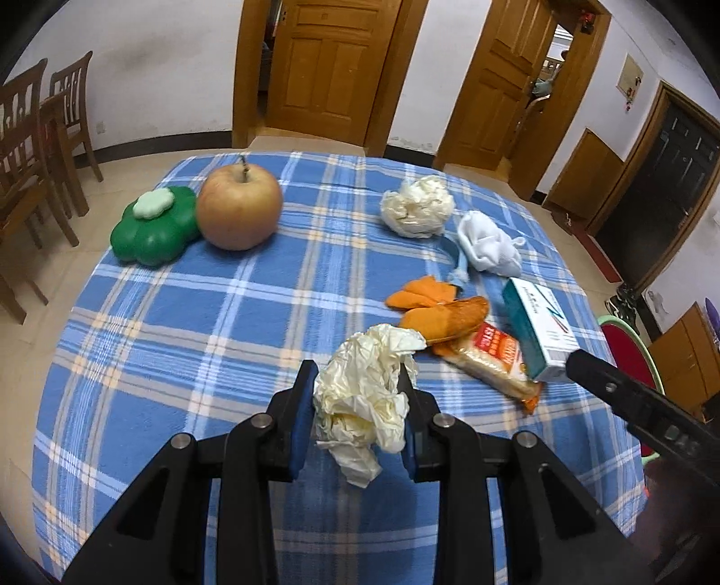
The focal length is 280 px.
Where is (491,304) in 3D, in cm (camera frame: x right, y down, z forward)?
(11.8, 0.6, 22.3)

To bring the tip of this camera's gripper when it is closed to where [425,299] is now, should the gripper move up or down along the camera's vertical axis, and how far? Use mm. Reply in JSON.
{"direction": "up", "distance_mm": 33}

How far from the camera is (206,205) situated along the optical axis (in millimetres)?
162

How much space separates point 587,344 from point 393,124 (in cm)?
167.1

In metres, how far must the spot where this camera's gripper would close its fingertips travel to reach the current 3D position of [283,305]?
0.08

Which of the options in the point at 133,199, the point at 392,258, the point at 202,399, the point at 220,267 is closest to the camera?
the point at 202,399

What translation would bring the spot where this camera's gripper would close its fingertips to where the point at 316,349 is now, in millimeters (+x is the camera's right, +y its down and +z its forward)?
(-24, -3, 35)

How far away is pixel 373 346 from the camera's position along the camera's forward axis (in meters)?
0.10

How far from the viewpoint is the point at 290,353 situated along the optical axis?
161 millimetres

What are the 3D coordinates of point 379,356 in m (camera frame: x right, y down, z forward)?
(0.008, 0.022, 0.101)

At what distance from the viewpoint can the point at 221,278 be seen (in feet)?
0.60

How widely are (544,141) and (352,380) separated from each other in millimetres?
2470

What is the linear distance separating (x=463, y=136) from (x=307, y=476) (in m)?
2.31

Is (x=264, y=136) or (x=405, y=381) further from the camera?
(x=264, y=136)

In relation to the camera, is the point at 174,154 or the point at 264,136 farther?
the point at 264,136

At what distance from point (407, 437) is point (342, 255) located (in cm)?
16.6

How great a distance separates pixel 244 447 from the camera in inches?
2.44

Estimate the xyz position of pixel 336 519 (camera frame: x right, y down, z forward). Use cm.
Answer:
(-1.0, 11.1, 10.5)

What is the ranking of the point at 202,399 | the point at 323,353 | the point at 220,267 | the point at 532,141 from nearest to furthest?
the point at 202,399, the point at 323,353, the point at 220,267, the point at 532,141

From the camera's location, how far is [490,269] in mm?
238

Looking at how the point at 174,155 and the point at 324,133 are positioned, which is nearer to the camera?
the point at 174,155

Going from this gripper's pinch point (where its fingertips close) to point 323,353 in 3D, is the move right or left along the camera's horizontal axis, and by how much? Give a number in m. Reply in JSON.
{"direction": "left", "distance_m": 0.020}

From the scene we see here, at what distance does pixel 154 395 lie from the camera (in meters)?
0.12

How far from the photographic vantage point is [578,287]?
0.28 metres

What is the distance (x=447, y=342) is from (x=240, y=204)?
16.4cm

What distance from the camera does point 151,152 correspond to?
4.342 feet

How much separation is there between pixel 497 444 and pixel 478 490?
25 millimetres
